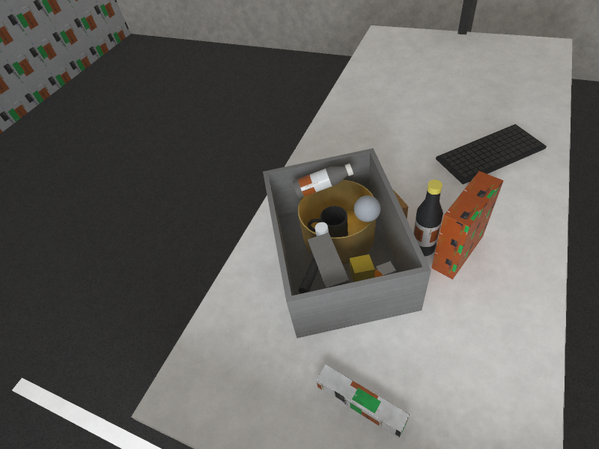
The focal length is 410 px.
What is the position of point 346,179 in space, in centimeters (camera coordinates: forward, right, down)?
(113.5, 13.0, -12.6)

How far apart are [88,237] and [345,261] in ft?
5.859

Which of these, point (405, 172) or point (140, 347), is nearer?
point (405, 172)

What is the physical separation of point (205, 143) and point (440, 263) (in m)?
2.068

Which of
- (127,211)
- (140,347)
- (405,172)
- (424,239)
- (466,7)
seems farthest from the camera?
(127,211)

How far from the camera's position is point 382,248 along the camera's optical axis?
1.077 m

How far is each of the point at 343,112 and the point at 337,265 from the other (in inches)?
30.40

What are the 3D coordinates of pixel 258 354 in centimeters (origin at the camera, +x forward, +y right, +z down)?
(93.5, -9.4, 29.8)

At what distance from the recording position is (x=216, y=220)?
2.247 m

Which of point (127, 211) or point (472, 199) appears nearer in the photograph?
point (472, 199)

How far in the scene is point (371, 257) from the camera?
3.488ft

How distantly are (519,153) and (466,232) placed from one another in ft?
1.734

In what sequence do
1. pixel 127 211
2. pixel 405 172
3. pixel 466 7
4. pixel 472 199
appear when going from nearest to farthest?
pixel 472 199 < pixel 405 172 < pixel 466 7 < pixel 127 211

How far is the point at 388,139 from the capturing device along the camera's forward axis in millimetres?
1358

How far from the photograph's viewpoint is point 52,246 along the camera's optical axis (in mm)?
2269

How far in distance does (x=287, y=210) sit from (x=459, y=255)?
0.490 metres

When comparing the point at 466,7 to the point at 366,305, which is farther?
the point at 466,7

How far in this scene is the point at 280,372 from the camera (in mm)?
903

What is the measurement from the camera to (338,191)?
1.126 meters

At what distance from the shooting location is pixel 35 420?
165.9 centimetres

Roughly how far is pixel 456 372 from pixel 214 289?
0.604m

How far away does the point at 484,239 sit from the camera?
106.1cm

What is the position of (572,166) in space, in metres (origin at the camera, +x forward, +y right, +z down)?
(2.191, 1.467, -0.312)
